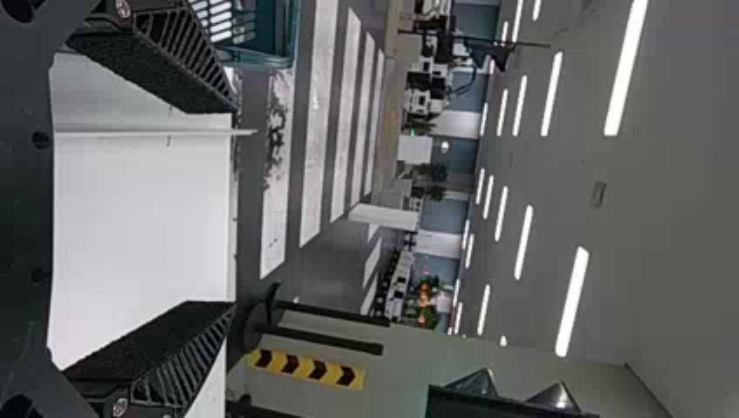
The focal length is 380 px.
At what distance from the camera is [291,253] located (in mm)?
3117

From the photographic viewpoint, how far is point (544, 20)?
696.1cm

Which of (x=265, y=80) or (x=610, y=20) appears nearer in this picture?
(x=265, y=80)

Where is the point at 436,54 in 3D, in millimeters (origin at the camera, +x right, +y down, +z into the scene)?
(1645, -3761, 9280)

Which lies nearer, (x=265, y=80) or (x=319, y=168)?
(x=265, y=80)

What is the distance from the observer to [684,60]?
8.770ft

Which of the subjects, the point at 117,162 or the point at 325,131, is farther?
the point at 325,131

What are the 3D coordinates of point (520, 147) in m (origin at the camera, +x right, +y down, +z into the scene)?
(3.060, -1.225, 7.670)

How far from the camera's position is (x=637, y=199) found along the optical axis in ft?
9.902

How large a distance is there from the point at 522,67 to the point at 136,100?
9396 millimetres

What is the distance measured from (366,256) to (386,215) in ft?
6.530

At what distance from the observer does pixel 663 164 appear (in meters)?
2.740

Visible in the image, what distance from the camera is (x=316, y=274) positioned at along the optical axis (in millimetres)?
3899

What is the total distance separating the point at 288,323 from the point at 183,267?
2.693m

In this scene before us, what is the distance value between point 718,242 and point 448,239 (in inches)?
486.71

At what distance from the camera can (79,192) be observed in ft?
1.154

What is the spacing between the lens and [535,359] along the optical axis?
9.223ft
